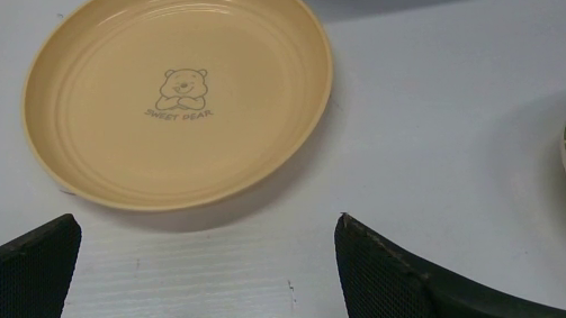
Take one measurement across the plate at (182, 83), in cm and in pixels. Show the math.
Physical size ≈ 19.5 cm
Edge pixels: (24, 127), (330, 51)
Apparent size = sqrt((330 - 24)^2 + (127 - 51)^2) = 315 px
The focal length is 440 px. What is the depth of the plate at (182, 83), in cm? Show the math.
Distance = focal length * physical size / apparent size = 440 * 19.5 / 315 = 27.2 cm
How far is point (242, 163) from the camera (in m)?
0.263
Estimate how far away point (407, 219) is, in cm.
23.8
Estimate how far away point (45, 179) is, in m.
0.282
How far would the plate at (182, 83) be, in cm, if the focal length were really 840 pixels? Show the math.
Distance = focal length * physical size / apparent size = 840 * 19.5 / 315 = 52.0 cm
